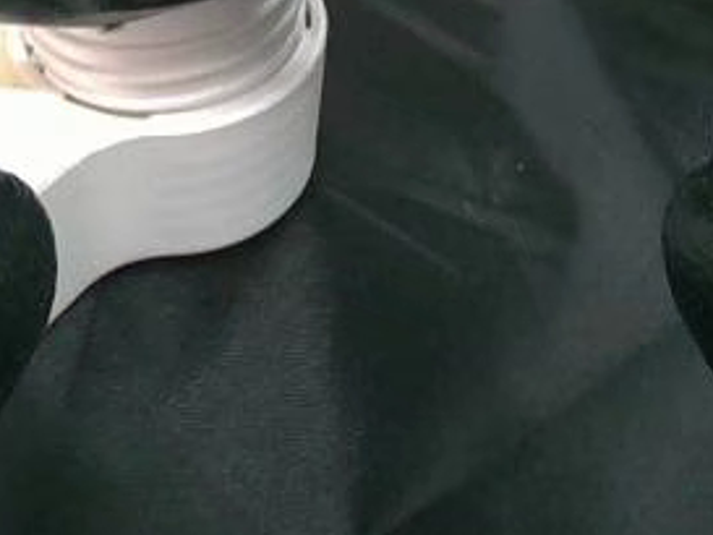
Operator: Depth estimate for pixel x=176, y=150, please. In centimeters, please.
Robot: 15.7 cm
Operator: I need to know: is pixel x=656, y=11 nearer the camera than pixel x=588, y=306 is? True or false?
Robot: false
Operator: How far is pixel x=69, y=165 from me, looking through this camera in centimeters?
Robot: 15.1 cm
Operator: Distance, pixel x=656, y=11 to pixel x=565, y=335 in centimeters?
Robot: 8.5 cm
